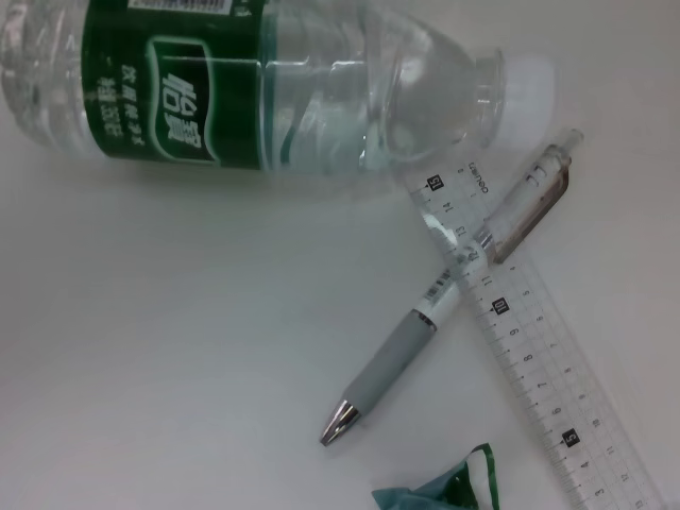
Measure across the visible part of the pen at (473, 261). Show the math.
True span ≈ 13.6 cm
Edges: (323, 431), (569, 155)
Apparent span = sqrt((569 - 323)^2 + (431 - 155)^2) = 370 px
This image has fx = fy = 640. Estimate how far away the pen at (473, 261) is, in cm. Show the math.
Depth = focal length * true span / apparent span = 640 * 13.6 / 370 = 23.5 cm
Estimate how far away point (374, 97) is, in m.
0.210
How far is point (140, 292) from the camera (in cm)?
23.4
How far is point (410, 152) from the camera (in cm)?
22.5
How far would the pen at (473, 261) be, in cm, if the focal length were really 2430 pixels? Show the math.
Depth = focal length * true span / apparent span = 2430 * 13.6 / 370 = 89.3 cm
